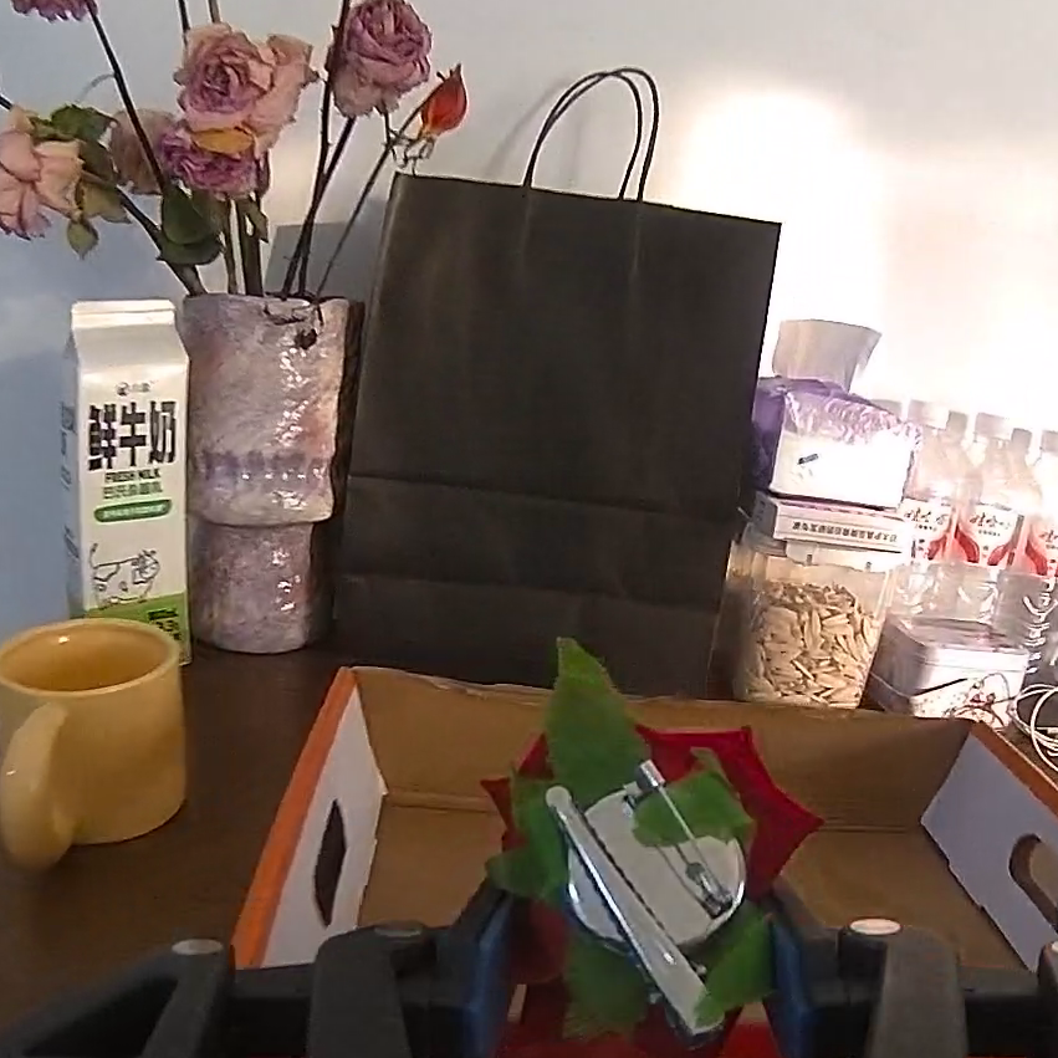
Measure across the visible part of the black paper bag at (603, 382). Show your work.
Real size ≈ 24.9 cm
Opposite edges: (363, 348), (749, 404)
Size in the image = √((749 - 363)² + (404 - 348)²) = 390 px
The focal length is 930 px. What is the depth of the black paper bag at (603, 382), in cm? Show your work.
Distance from the camera = focal length · real size / size in the image = 930 · 24.9 / 390 = 59.4 cm
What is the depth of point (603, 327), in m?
0.561
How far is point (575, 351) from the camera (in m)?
0.564
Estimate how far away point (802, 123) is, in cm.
61.9
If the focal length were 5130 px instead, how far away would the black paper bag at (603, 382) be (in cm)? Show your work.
Distance from the camera = focal length · real size / size in the image = 5130 · 24.9 / 390 = 327.5 cm
